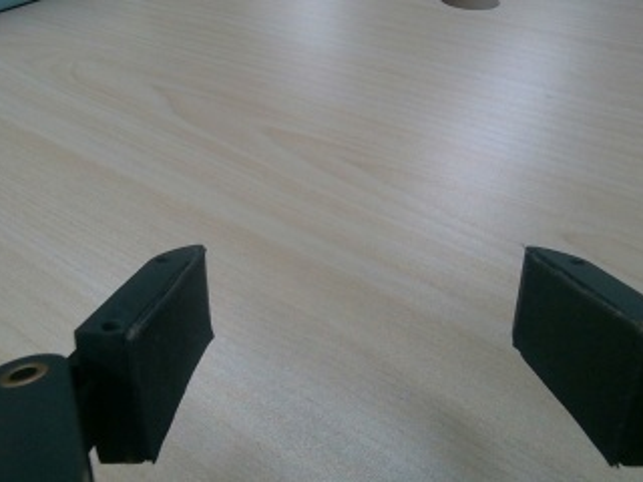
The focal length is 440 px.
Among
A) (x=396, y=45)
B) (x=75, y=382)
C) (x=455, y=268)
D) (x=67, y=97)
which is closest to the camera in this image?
(x=75, y=382)

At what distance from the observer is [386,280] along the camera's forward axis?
0.155 metres

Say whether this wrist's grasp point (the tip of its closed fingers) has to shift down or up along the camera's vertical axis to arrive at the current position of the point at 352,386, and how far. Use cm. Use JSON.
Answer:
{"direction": "down", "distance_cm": 3.6}

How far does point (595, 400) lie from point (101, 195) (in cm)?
18.8

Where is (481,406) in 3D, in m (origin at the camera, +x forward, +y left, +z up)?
(0.123, -0.045, -0.047)

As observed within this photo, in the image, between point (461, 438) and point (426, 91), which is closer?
point (461, 438)

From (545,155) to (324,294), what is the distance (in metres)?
0.136

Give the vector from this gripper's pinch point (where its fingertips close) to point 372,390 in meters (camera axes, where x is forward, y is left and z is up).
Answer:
(0.014, -0.006, -0.037)

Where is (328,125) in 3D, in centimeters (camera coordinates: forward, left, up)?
(22.7, -0.4, 6.0)

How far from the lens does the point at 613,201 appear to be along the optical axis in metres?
0.186

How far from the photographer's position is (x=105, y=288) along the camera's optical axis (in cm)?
15.2

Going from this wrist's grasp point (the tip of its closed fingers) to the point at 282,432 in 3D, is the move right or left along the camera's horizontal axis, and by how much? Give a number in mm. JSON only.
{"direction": "left", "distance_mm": 19}

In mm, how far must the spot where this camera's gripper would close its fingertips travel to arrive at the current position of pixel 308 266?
49

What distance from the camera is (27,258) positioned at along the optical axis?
0.532 ft

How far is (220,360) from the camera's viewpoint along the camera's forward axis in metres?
0.133

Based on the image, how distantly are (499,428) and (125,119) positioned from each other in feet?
0.731

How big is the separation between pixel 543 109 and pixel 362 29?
0.492ft

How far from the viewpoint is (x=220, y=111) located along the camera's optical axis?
0.780 ft

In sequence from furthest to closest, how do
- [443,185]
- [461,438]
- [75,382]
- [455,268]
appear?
1. [443,185]
2. [455,268]
3. [461,438]
4. [75,382]

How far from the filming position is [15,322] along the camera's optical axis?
14.2cm

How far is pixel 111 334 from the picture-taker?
6.3 cm

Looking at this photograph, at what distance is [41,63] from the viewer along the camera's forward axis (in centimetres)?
28.0

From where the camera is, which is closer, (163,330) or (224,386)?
(163,330)

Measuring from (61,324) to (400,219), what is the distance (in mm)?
128

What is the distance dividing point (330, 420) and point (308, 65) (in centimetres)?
22.7

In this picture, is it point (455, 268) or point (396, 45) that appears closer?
point (455, 268)

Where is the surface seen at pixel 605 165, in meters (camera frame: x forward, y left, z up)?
(0.204, -0.134, 0.035)
